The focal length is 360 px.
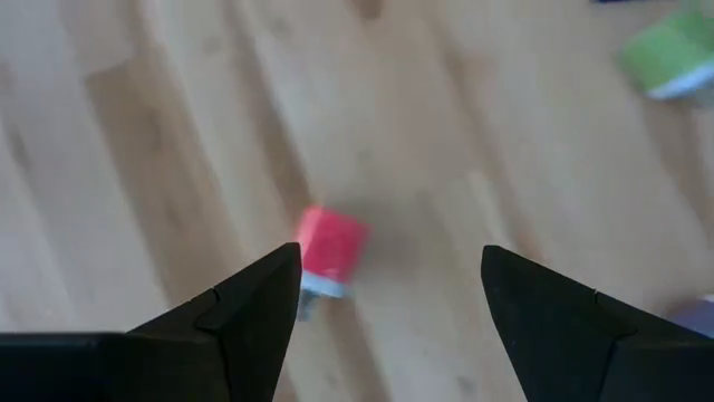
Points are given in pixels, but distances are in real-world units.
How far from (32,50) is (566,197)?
11.05 inches

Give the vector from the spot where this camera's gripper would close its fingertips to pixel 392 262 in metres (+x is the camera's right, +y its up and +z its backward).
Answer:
(0.007, -0.011, -0.075)

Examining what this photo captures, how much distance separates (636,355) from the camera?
0.178ft

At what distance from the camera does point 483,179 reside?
7.45 inches

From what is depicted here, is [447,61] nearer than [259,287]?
No

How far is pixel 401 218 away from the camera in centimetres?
18.6

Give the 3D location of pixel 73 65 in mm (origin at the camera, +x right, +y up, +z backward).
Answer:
(-142, 69, -177)

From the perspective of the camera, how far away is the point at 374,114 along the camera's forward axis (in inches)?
7.34

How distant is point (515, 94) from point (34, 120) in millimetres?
244

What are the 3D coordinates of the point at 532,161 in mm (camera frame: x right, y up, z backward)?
(92, 23, -191)

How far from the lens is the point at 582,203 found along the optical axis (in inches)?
7.57

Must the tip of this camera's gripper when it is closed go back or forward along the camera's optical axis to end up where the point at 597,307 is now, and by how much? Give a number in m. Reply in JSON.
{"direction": "back", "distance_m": 0.042}

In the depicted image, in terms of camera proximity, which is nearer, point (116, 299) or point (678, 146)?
point (116, 299)

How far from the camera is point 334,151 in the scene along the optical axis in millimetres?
185

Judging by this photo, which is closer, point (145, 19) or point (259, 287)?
point (259, 287)

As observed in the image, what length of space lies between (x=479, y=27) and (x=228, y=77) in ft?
0.440

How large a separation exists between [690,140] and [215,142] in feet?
0.836

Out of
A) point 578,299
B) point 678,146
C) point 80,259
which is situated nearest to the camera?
point 578,299

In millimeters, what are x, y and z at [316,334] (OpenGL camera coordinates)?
(-21, -65, -182)

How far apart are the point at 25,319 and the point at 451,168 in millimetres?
222

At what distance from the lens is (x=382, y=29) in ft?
0.617

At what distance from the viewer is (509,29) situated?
192mm

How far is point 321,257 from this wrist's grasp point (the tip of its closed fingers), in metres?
0.052

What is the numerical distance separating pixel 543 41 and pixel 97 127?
0.235 m

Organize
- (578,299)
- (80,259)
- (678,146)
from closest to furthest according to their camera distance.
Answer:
(578,299) < (80,259) < (678,146)

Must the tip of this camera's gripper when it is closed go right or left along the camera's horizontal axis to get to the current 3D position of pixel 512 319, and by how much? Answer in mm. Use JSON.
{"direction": "right", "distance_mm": 28}

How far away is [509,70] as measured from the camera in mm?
192
